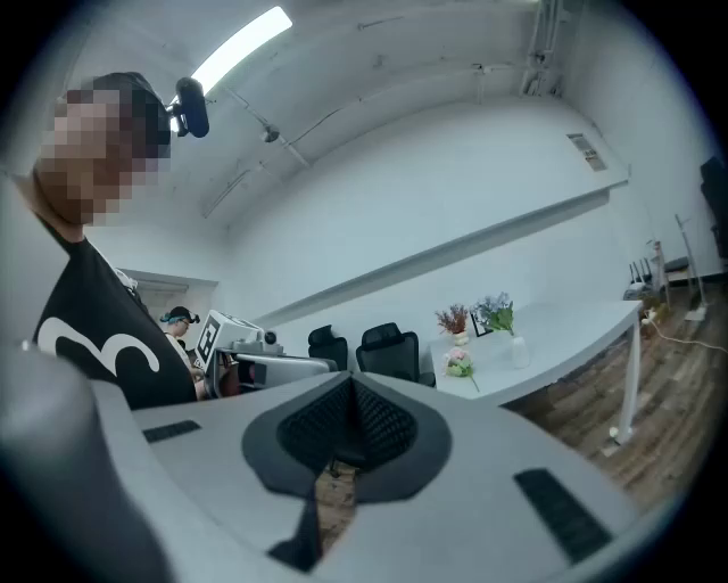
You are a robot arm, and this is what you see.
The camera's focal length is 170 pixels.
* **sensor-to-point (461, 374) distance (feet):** 2.0
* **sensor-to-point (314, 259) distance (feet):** 5.5
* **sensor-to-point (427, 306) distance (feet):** 4.6
